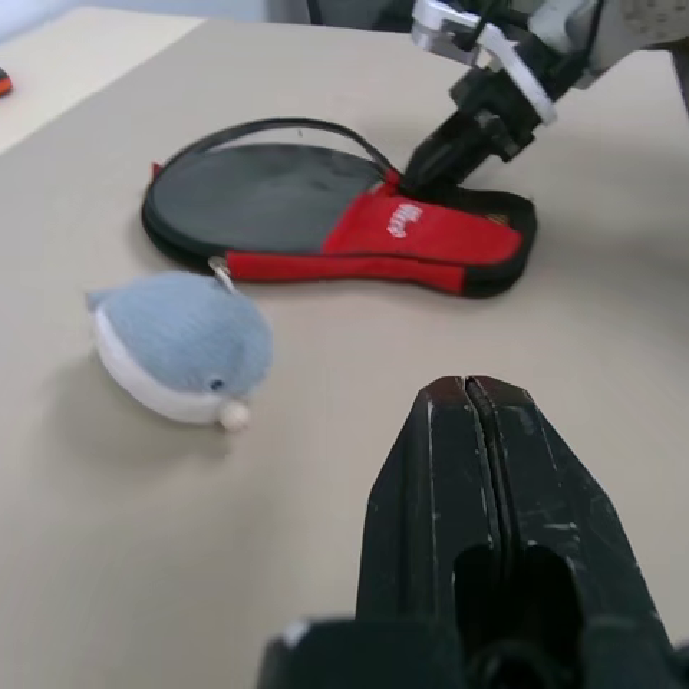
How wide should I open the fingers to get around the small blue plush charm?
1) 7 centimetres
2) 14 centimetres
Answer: 1
